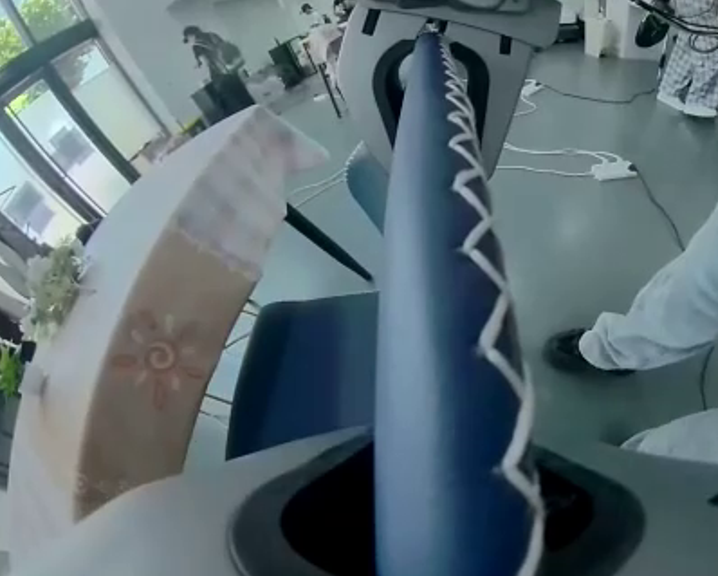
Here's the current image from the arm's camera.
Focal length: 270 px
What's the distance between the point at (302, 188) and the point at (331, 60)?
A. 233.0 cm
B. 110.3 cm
B
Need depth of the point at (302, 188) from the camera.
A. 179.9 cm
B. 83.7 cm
A
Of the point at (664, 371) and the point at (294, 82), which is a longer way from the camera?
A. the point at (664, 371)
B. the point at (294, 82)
B
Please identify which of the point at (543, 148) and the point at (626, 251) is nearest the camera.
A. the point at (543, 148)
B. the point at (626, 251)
B
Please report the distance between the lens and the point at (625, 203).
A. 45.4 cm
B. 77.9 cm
B
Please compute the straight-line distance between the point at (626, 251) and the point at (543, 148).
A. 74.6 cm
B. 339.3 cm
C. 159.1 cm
A
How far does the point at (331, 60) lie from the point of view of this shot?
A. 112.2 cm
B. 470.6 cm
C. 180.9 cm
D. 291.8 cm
C
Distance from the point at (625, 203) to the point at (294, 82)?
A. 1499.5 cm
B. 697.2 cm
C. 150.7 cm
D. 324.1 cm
B
